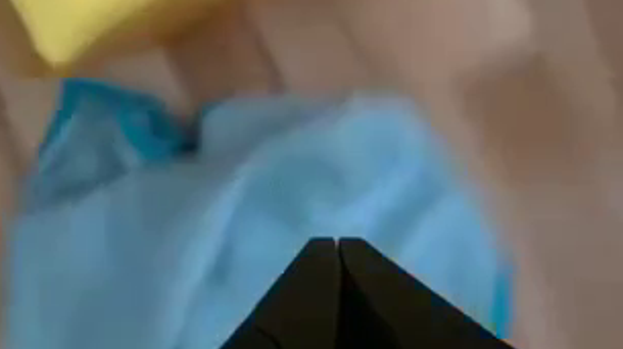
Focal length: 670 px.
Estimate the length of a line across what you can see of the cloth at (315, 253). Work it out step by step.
True size ≈ 19.1 cm
Opposite edges: (8, 238), (510, 264)
Apparent size = √((510 - 8)² + (264 - 238)²) = 503 px
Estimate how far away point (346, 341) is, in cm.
8.9
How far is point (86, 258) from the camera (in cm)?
24.3
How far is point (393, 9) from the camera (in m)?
0.236
